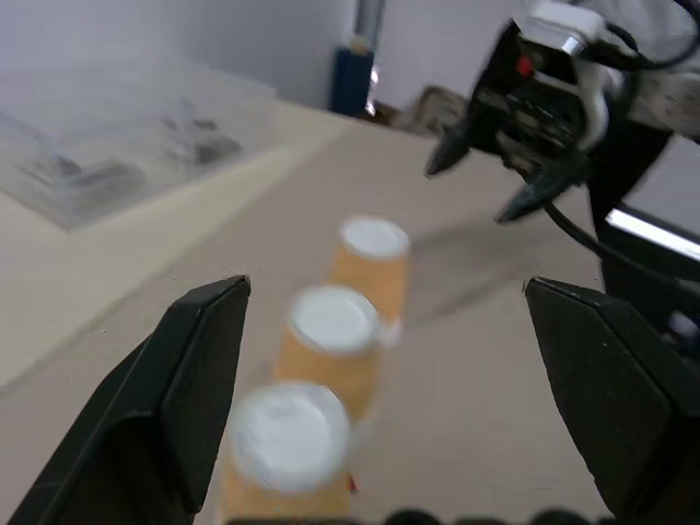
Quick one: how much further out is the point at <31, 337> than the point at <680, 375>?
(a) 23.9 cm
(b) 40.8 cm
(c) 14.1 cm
a

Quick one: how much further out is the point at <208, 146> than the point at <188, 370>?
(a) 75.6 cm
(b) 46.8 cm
b

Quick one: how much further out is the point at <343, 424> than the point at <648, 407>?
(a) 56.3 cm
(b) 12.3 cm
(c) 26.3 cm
b

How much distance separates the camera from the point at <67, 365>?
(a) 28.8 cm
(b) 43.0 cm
a

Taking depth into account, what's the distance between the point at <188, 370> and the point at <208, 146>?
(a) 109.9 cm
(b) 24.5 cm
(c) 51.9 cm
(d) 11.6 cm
c

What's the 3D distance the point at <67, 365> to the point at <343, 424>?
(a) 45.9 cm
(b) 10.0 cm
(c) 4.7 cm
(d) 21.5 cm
d

